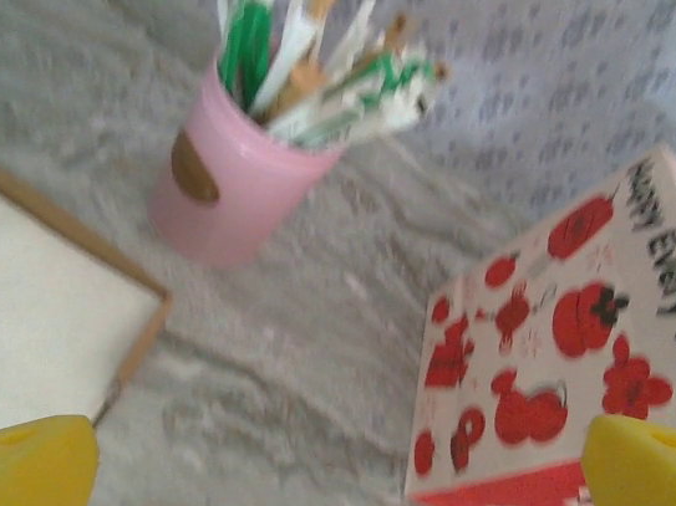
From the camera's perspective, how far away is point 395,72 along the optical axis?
0.870 ft

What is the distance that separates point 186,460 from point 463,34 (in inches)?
20.87

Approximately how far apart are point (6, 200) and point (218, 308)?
16.4cm

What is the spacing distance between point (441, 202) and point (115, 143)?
400 millimetres

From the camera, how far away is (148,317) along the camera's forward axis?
311 millimetres

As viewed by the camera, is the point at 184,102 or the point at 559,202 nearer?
the point at 184,102

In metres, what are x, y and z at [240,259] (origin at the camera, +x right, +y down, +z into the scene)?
(-0.082, 0.005, 0.411)

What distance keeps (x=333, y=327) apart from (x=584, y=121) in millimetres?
452

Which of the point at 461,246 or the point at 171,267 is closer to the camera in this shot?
the point at 171,267

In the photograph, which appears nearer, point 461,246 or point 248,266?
point 248,266

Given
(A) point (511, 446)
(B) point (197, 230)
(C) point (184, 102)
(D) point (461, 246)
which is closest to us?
(A) point (511, 446)

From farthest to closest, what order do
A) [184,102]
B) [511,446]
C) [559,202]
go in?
1. [559,202]
2. [184,102]
3. [511,446]

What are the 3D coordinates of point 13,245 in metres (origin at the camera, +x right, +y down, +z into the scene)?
(-0.203, -0.005, 0.300)

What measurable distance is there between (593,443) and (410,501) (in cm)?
35.6

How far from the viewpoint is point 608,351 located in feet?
0.991

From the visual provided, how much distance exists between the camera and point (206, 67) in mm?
524

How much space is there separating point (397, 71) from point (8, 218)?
25.8 cm

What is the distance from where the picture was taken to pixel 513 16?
1.810ft

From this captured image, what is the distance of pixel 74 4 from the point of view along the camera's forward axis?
465mm

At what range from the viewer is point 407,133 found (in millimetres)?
682

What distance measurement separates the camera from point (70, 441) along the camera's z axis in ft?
0.276

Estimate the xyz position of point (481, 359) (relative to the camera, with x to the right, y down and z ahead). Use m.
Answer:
(0.118, 0.088, 0.403)

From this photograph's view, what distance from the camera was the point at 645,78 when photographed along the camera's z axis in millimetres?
589
